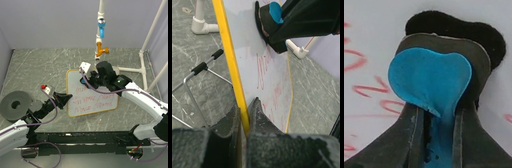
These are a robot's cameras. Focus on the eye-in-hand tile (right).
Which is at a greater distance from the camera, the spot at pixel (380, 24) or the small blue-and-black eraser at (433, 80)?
Farther: the spot at pixel (380, 24)
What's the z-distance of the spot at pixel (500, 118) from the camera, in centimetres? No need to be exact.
Roughly 15 cm.
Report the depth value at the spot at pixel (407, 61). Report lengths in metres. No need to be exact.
0.12 m, roughly.
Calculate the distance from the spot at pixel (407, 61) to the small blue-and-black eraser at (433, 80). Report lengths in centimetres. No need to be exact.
I get 1 cm.
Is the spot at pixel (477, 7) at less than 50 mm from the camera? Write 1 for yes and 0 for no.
0
